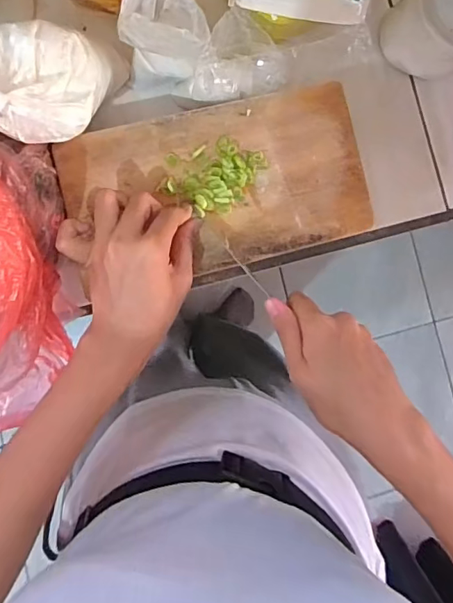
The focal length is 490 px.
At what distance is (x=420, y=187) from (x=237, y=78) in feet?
0.739

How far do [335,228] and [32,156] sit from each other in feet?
0.827

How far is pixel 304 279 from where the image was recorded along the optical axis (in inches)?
57.24

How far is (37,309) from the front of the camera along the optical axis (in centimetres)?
35.8

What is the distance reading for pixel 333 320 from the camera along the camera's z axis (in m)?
0.356

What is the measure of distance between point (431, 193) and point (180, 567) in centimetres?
38.3

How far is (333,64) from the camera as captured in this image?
357 mm

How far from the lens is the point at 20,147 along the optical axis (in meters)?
0.343

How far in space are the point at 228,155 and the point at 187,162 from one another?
3.4 centimetres

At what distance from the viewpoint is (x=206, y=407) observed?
49.4cm

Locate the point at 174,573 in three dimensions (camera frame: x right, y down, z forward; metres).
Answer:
(-0.026, 0.126, 0.287)

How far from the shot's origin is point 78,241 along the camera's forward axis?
0.343 metres

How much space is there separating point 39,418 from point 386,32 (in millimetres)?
459

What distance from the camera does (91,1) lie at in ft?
1.242

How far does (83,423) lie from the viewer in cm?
35.6

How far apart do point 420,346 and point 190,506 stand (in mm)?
1263

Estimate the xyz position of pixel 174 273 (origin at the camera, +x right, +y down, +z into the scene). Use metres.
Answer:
(-0.038, -0.027, 0.359)

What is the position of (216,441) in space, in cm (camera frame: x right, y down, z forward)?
(-0.8, 10.4, 44.9)
